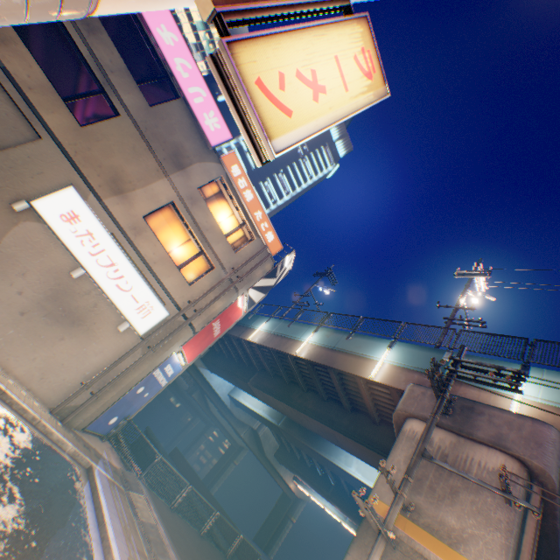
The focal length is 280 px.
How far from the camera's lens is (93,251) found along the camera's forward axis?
10727mm

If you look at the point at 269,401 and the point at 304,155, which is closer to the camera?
the point at 269,401

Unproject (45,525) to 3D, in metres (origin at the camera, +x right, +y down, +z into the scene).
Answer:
(-4.73, 4.96, 5.66)

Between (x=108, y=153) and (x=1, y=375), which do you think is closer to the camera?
(x=1, y=375)

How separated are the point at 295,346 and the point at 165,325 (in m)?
8.07

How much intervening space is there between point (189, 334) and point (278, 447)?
28.7 metres

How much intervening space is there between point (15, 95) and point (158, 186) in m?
5.09

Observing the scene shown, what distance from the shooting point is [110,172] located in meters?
11.3

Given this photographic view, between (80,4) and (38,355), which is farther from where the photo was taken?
(38,355)

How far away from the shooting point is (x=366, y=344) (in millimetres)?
14664

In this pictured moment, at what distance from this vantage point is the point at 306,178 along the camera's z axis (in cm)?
5741

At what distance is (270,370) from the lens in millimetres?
21109

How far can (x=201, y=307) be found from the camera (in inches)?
543

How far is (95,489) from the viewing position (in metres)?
8.47

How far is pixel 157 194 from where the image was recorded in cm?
1242

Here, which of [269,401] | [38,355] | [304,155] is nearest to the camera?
[38,355]

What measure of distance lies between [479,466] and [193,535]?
482 inches

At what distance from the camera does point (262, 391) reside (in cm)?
2048

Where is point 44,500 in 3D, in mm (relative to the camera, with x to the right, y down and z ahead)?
(-5257, 4906, 6242)

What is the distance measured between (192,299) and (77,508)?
808 cm

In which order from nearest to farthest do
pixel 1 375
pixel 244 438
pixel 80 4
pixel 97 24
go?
1. pixel 80 4
2. pixel 1 375
3. pixel 97 24
4. pixel 244 438

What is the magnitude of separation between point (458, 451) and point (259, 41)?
10795 mm

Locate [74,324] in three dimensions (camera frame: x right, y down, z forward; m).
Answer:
(-7.76, 1.67, 10.59)
